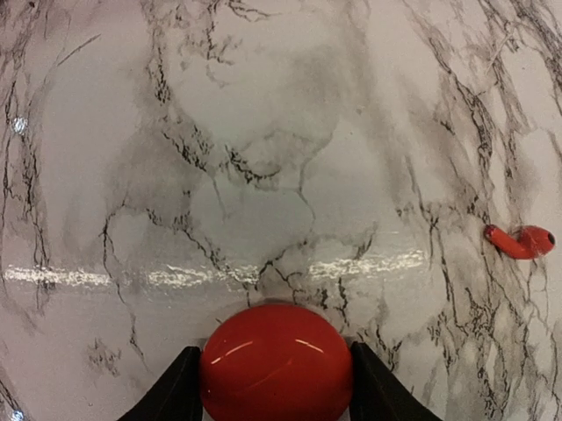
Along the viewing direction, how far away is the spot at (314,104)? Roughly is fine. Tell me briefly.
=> I'd estimate 0.11m.
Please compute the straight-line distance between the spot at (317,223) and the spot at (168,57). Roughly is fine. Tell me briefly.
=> roughly 0.10m
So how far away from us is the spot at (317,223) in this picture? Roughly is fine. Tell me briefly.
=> About 0.10m.
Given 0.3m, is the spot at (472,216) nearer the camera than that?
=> yep
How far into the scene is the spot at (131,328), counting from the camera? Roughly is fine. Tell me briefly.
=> Around 0.10m.
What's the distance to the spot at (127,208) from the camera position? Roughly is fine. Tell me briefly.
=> I'd estimate 0.11m.
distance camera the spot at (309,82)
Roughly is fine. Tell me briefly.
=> Close to 0.11m.
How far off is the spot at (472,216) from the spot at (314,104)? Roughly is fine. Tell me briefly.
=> It comes to 0.08m.
